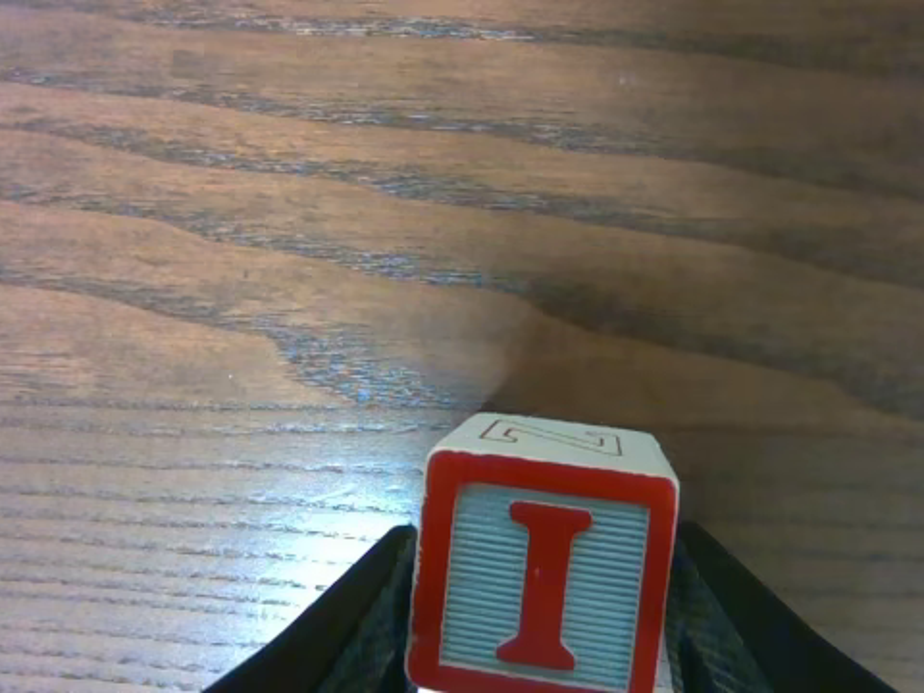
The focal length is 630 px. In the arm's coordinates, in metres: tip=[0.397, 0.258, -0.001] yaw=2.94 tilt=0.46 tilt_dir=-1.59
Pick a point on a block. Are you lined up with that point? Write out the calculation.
Block: pixel (553, 491)
Where the gripper would land: (535, 572)
Error right in the picture ≈ 0.005 m
Error up in the picture ≈ 0.017 m
Picture right, in the arm's axes = (cos(yaw), sin(yaw)) = (cos(2.94), sin(2.94)) = (-0.980, 0.200)
Picture up, in the arm's axes = (-sin(yaw), cos(yaw)) = (-0.200, -0.980)
Move = error right × picture right + error up × picture up = 0.005 × (-0.980, 0.200) + 0.017 × (-0.200, -0.980) = (-0.008, -0.016) m
Goal = tip + move = (0.397, 0.258) + (-0.008, -0.016) = (0.389, 0.242) m
Length of the move = √((-0.008)² + (-0.016)²) = 0.018 m
Lined up (within 0.02 m)? 0.018 < 0.02, so yes
